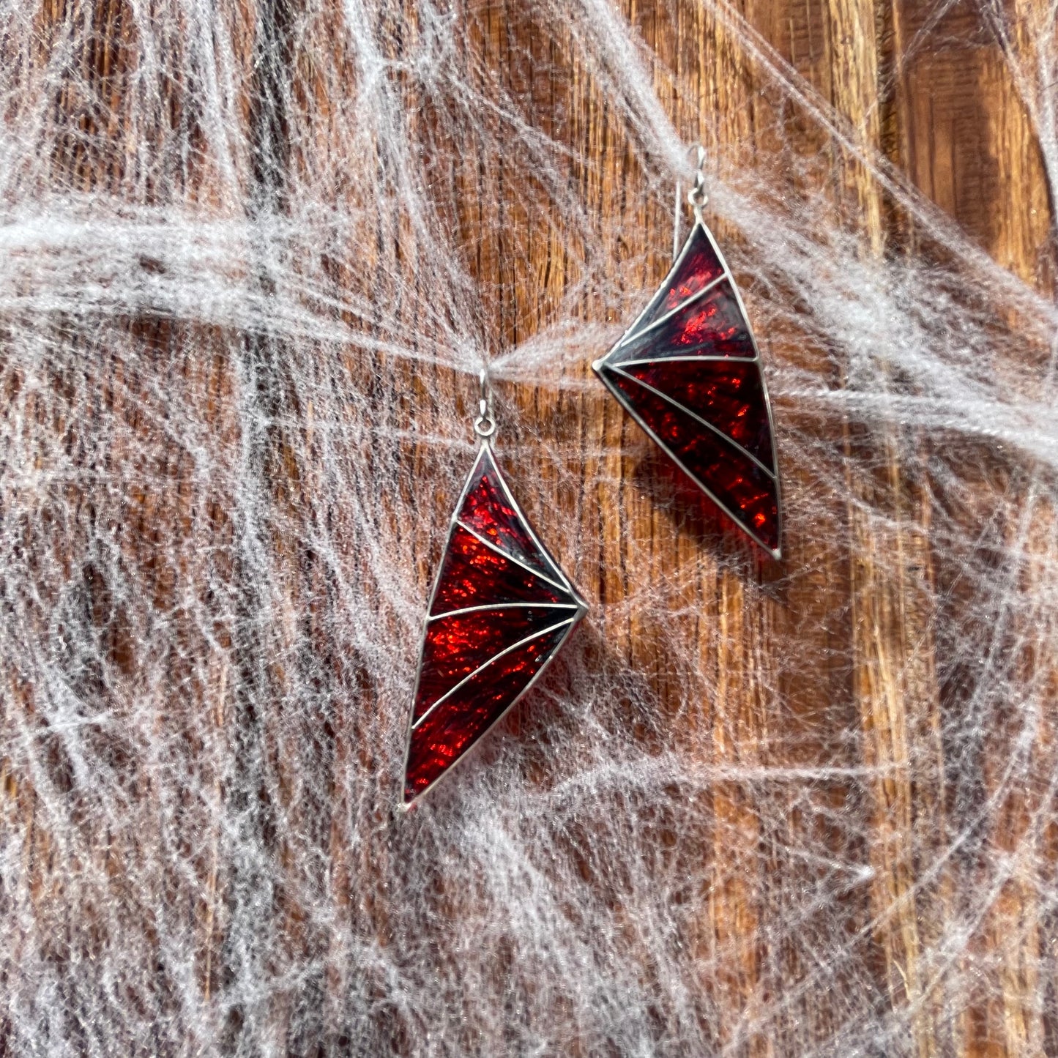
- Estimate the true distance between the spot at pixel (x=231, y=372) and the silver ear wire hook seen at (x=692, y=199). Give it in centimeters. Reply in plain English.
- The distance of the spot at pixel (x=231, y=372) from the silver ear wire hook seen at (x=692, y=199) is about 7.1 cm.
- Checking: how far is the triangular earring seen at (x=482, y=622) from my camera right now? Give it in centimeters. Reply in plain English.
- The camera is separated from the triangular earring seen at (x=482, y=622) by 19.6 cm.
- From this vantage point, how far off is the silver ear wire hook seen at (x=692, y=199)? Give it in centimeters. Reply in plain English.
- From the lens, the silver ear wire hook seen at (x=692, y=199) is about 20.5 cm away.
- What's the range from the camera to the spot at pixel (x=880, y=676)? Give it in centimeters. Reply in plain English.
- In this image, the depth of the spot at pixel (x=880, y=676) is roughly 19.8 cm.
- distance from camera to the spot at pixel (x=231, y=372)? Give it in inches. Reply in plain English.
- Measured from the camera, the spot at pixel (x=231, y=372) is 8.1 in away.
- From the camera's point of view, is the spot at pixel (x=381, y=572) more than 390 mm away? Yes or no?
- No
